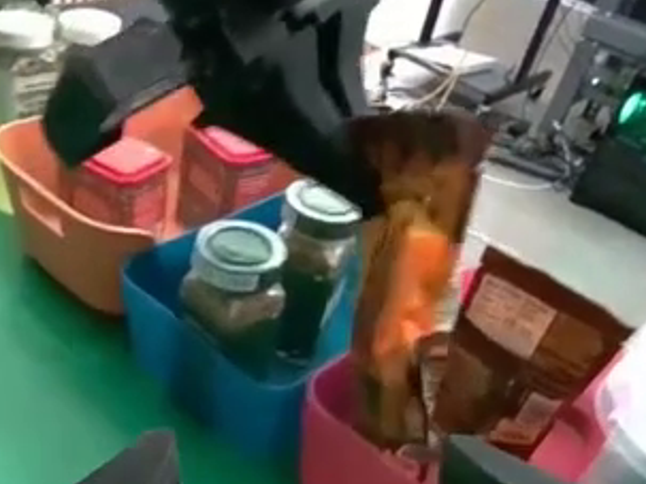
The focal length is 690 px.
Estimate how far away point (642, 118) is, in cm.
229.7
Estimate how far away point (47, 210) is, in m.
0.411
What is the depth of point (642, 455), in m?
0.226
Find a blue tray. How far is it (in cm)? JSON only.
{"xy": [239, 404], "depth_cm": 35.4}
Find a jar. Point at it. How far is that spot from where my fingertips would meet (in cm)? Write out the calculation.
Where the fingertips would meet: pixel (320, 457), depth ~ 10.9 cm
Jar: pixel (231, 284), depth ~ 32.9 cm
Ahead = object depth - fingertip depth = 32.9 - 10.9 = 22.0 cm
Right of the fingertips ~ -2.1 cm
Down from the fingertips ~ -4.4 cm
Straight-line distance = sqrt(ahead**2 + right**2 + down**2) = sqrt(22.0**2 + (-2.1)**2 + (-4.4)**2) = 22.5 cm
